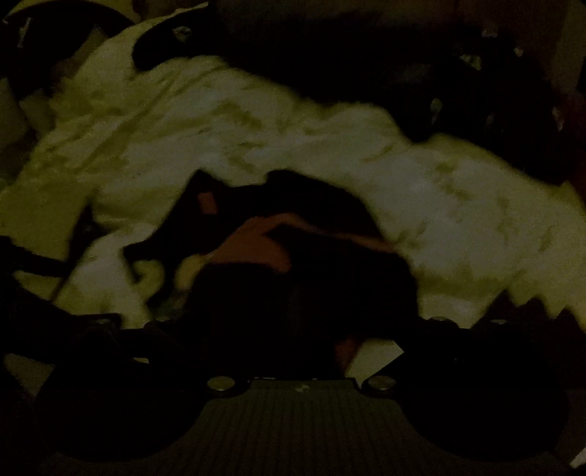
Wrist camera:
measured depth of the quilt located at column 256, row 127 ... 41.8 cm.
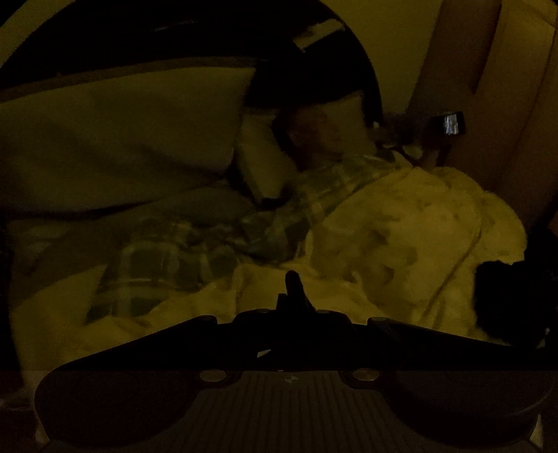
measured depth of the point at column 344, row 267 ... 45.7 cm.
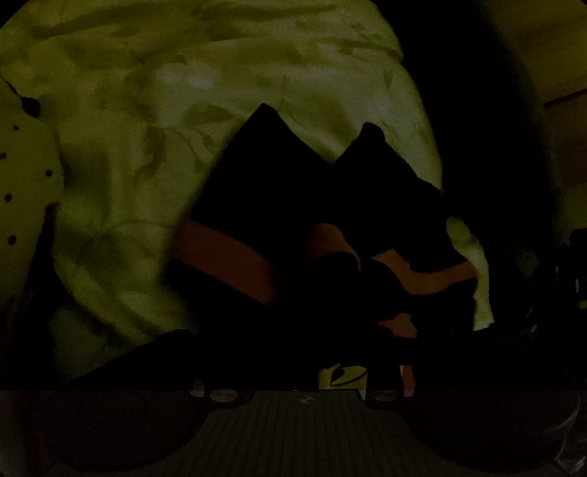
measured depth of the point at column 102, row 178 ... 11.0 cm.
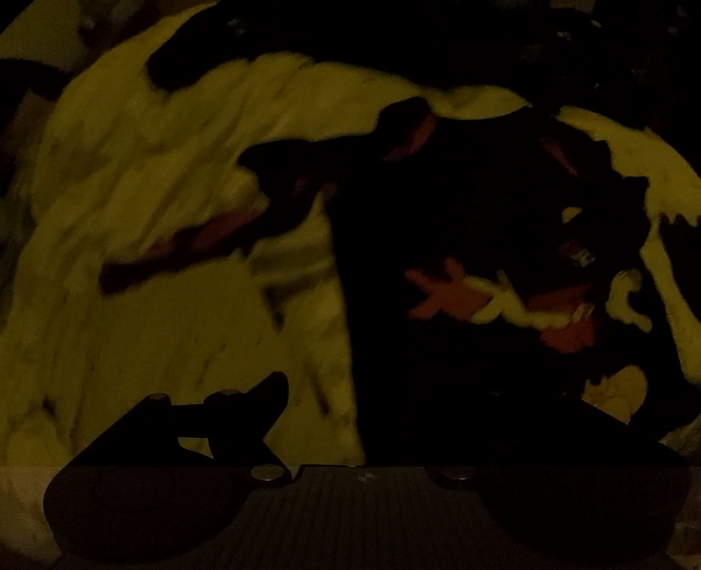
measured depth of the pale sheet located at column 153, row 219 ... 34.8 cm.
